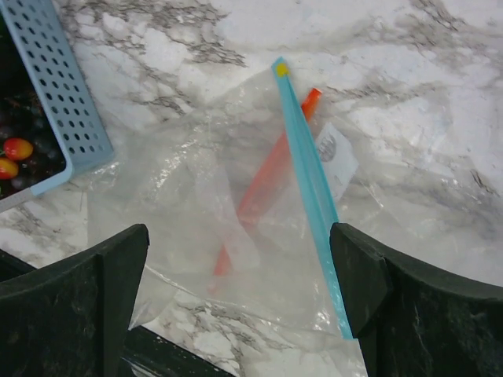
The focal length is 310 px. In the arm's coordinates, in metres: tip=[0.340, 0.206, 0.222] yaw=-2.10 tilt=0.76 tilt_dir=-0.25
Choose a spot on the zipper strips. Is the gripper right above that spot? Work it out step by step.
Zipper strips: at (306, 196)
Spot straight below the gripper: (288, 178)
Error right in the picture: about 0.025 m
Error up in the picture: about -0.004 m
Picture right, in the arm's axes = (cos(yaw), sin(yaw)) = (cos(-2.10), sin(-2.10)) = (-0.505, -0.863)
Picture up, in the arm's axes = (-sin(yaw), cos(yaw)) = (0.863, -0.505)
Move = error right * picture right + error up * picture up = 0.025 * (-0.505, -0.863) + (-0.004) * (0.863, -0.505) = (-0.016, -0.020) m
Goal = tip + move = (0.340, 0.206) + (-0.016, -0.020) = (0.324, 0.186) m
Distance to move = sqrt((-0.016)^2 + (-0.020)^2) = 0.026 m
Lined up (within 0.02 m)? 0.026 >= 0.02, so no
